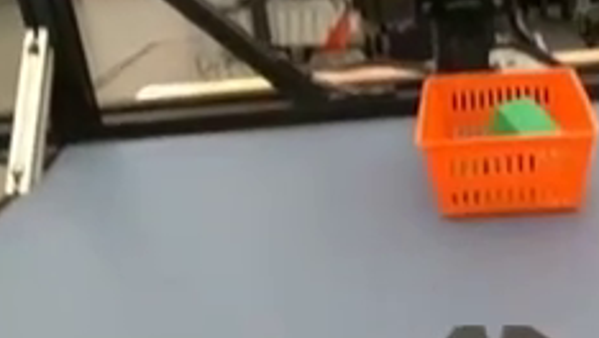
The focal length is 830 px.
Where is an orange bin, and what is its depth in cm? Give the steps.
Pixel: (500, 175)
Edges: (421, 146), (595, 140)
Span in pixels = √((595 − 421)² + (146 − 140)²) = 174 px
Actual span ≈ 10.4 cm
Depth = focal length × actual span / span in pixels = 830 × 10.4 / 174 = 49.6 cm
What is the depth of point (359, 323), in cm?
43.0
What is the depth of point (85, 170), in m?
0.682
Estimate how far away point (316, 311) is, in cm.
44.4
